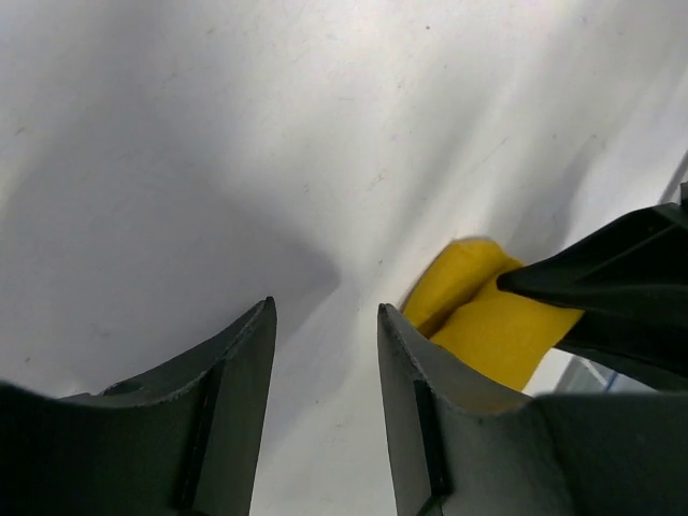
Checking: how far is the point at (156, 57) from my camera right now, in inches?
That's 4.4 in.
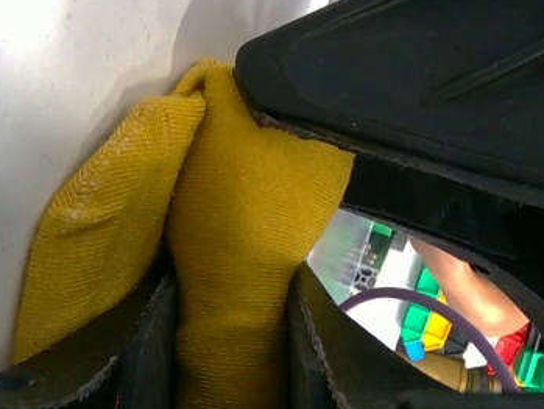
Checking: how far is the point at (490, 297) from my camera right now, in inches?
That's 35.5 in.
